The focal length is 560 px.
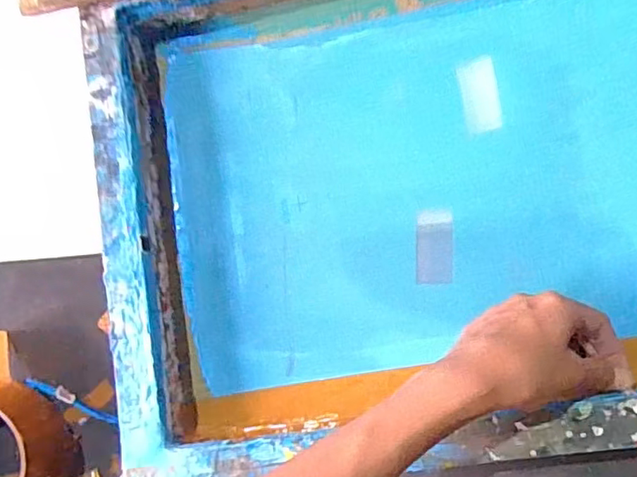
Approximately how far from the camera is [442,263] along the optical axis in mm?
375

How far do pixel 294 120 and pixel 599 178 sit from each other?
208mm

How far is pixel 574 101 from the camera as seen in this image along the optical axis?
373mm

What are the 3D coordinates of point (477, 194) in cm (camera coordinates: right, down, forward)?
(10.7, -2.8, 37.6)

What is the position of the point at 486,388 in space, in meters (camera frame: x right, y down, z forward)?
(0.080, 0.072, 0.258)

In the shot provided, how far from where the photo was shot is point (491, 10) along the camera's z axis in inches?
15.26

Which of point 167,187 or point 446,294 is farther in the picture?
point 167,187

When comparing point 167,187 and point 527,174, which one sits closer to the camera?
point 527,174

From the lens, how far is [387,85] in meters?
0.397

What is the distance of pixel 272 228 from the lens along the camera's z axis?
39.7 cm

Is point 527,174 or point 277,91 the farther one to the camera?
point 277,91

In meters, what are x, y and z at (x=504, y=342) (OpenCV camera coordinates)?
(0.095, 0.054, 0.279)

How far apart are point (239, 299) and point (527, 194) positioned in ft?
0.685

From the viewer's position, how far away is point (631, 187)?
1.175 ft

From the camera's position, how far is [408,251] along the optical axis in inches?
14.96

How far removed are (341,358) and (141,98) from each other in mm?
235

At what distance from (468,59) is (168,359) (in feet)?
0.952

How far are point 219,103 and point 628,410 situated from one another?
1.098 feet

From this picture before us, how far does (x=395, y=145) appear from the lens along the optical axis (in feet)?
1.280

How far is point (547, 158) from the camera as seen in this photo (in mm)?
371

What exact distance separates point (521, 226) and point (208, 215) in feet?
0.714
